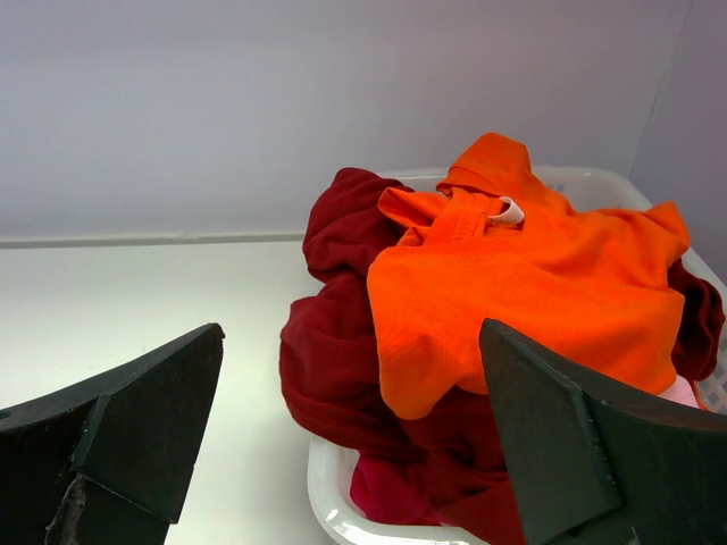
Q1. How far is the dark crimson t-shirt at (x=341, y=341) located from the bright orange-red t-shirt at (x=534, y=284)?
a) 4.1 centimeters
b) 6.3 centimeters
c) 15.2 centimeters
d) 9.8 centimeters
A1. d

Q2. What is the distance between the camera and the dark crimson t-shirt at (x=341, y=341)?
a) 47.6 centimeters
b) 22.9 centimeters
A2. b

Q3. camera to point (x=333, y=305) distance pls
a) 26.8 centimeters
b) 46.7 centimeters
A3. a

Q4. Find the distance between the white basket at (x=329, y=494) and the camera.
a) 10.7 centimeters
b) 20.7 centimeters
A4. b

